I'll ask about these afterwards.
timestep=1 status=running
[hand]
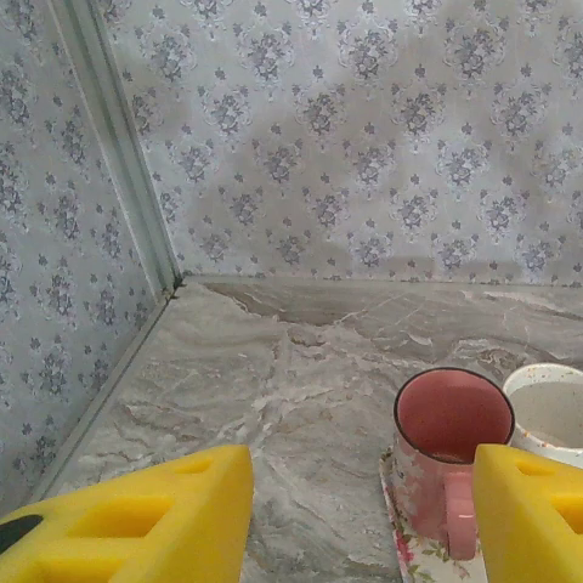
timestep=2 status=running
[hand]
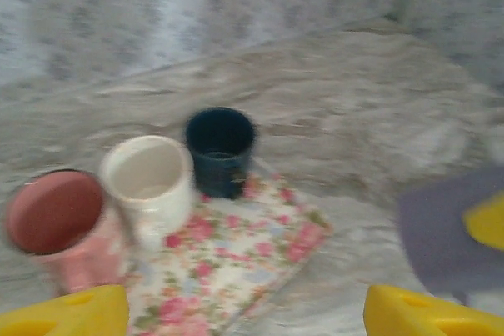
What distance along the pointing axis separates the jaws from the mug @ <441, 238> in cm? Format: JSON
{"answer_cm": 11.0}
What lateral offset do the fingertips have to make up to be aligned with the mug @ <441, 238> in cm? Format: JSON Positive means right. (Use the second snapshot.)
{"right_cm": 13.1}
